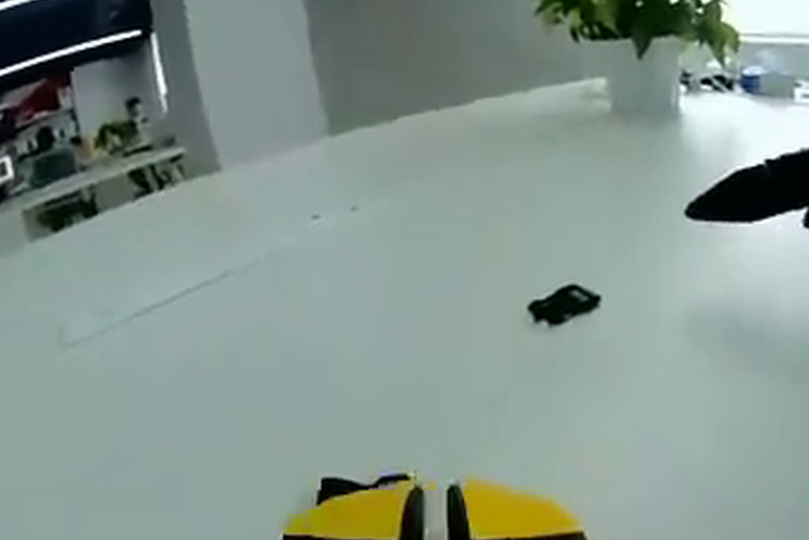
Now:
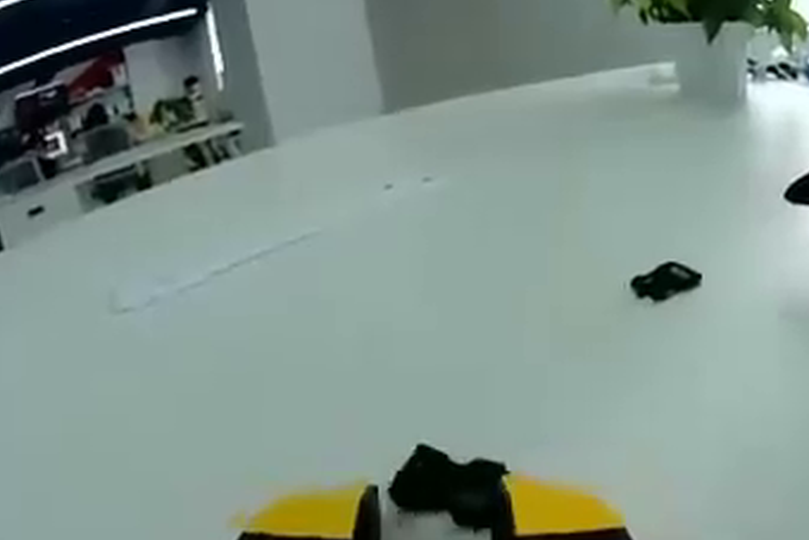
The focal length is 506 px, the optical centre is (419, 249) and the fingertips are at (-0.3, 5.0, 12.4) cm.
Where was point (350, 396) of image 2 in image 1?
[276, 419]
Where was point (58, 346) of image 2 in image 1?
[7, 375]
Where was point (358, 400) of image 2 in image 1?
[283, 423]
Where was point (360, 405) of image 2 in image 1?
[285, 428]
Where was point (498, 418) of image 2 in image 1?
[423, 432]
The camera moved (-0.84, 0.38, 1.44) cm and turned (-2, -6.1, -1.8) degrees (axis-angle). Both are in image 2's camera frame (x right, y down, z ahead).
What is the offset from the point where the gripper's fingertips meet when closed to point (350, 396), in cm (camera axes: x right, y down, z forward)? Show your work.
Same point in image 1: (276, 419)
Lens distortion: too large to triangulate
Depth ≈ 17.4 cm
Right of the camera = (x - centre x) × depth / focal length = (350 - 419) × 17.4 / 506 = -2.4 cm
Down from the camera = (y - centre y) × depth / focal length = (396 - 249) × 17.4 / 506 = 5.1 cm
From the fingertips = (right, down, depth) - fingertips = (-2.4, 5.1, 17.4) - (-0.3, 5.0, 12.4) = (-2.1, 0.1, 5.0) cm
Between the fingers? no
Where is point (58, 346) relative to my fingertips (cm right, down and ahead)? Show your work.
Same point in image 1: (7, 375)
Lens distortion: too large to triangulate
Depth ≈ 24.6 cm
Right of the camera ≈ -22.0 cm
Down from the camera ≈ 5.9 cm
From the fingertips = (right, down, depth) - fingertips = (-22.0, 5.9, 24.6) - (-0.3, 5.0, 12.4) = (-21.7, 0.9, 12.2) cm
Between the fingers? no
